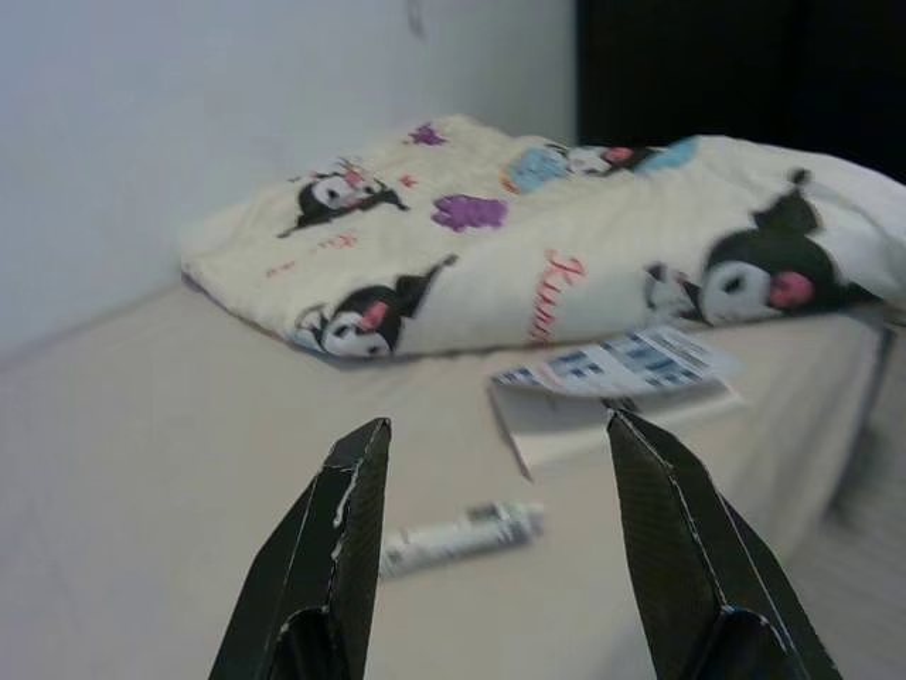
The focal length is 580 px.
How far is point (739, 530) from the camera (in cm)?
7.6
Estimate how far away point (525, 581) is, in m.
0.399
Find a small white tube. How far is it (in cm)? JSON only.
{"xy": [460, 534], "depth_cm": 43.3}
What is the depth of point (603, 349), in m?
0.589
